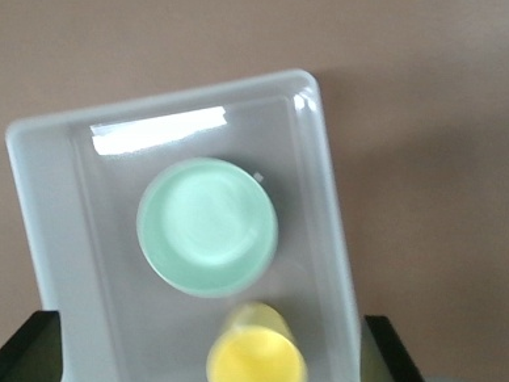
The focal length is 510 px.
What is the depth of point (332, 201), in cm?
39.3
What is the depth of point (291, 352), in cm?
41.6
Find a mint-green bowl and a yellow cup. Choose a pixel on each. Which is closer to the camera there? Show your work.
Mint-green bowl: at (205, 218), depth ≈ 49.2 cm
Yellow cup: at (257, 374), depth ≈ 42.7 cm
Compare the depths: 42.7 < 49.2
Closer to the camera: yellow cup
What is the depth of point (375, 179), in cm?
48.6
